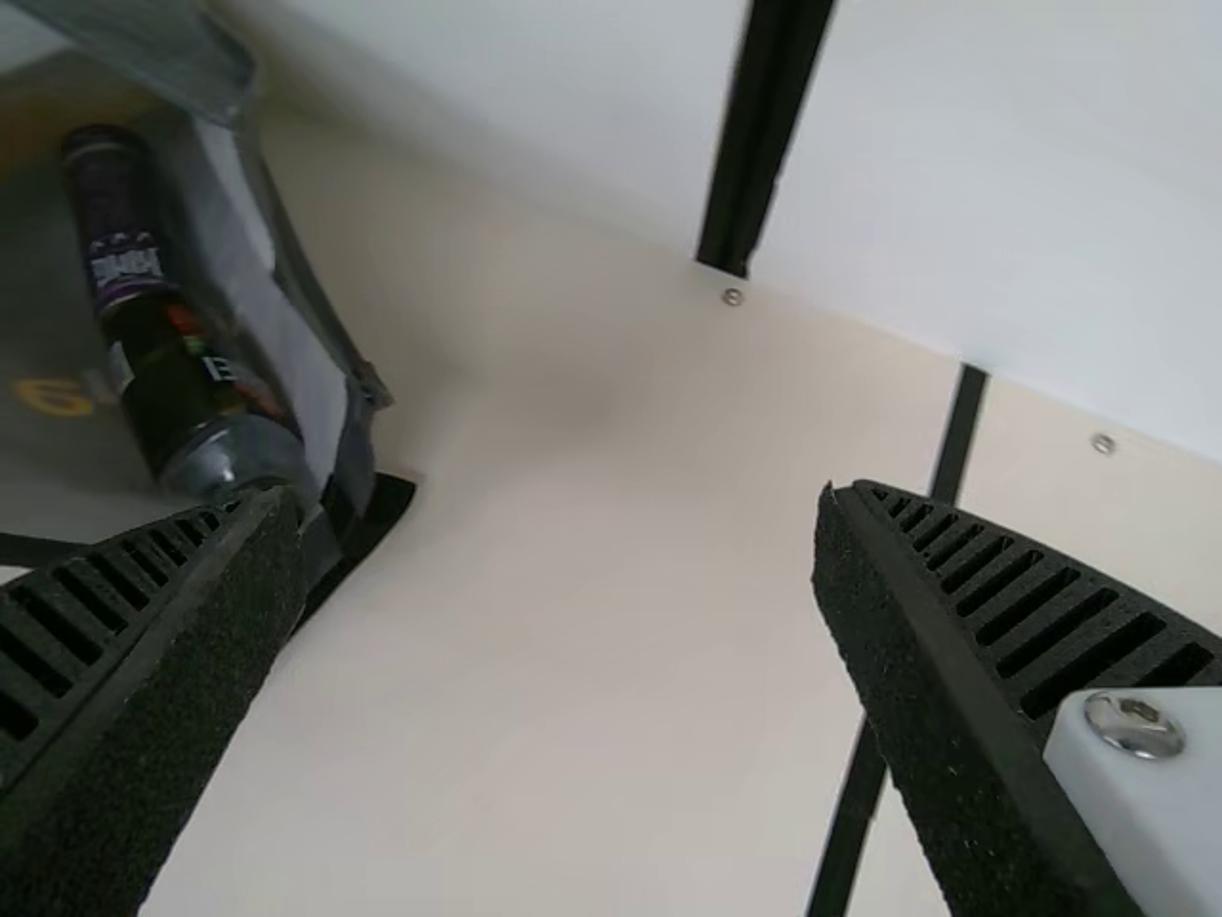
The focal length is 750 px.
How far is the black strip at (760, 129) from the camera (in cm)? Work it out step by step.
Real span ≈ 3.7 cm
Endpoints: (726, 119), (789, 139)
Apparent span = √((789 - 726)² + (139 - 119)²) = 66 px
Distance from the camera = focal length × real span / apparent span = 750 × 3.7 / 66 = 42.0 cm
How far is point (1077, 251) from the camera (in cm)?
39.5
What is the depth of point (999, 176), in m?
0.379
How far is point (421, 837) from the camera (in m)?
0.362
